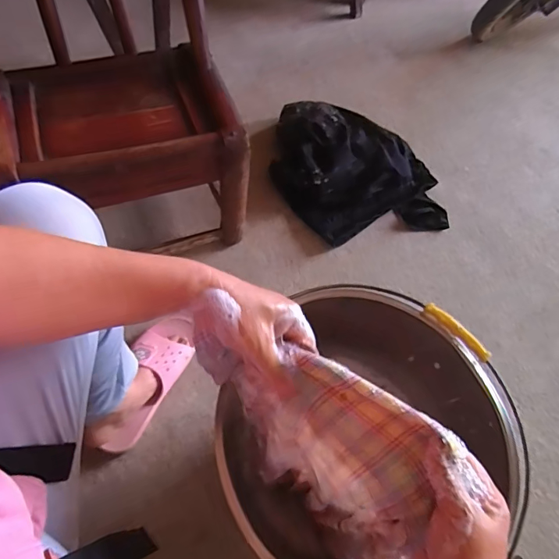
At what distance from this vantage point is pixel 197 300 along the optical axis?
1.117 feet

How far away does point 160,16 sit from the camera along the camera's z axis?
1.096 metres

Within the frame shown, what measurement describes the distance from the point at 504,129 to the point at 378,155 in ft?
1.397

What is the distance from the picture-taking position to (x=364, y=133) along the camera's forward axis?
41.33 inches

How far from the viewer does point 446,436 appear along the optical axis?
0.338 meters

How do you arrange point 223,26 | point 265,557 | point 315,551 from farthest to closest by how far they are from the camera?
point 223,26
point 315,551
point 265,557

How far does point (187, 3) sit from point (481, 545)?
786 millimetres

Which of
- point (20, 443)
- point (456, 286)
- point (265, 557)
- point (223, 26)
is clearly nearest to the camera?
point (20, 443)

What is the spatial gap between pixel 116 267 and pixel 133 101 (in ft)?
1.572

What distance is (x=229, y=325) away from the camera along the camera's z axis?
0.343 m

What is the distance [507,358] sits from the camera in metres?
0.834

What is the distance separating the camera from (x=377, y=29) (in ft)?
4.578

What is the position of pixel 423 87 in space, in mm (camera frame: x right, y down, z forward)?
(408, -545, 1233)

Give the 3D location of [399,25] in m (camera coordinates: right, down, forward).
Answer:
(0.386, -0.818, 1.402)

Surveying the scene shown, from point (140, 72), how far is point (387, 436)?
69.0 centimetres

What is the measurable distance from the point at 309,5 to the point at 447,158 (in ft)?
2.454

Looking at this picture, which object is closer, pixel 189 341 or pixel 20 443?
pixel 20 443

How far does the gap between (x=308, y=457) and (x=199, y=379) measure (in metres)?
0.390

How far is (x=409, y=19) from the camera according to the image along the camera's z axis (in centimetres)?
141.8

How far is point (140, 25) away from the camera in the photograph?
1383 mm

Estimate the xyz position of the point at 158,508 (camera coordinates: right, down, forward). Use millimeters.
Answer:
(-184, 350, 665)

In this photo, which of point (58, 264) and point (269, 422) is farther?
point (269, 422)

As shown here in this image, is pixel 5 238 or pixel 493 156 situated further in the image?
pixel 493 156
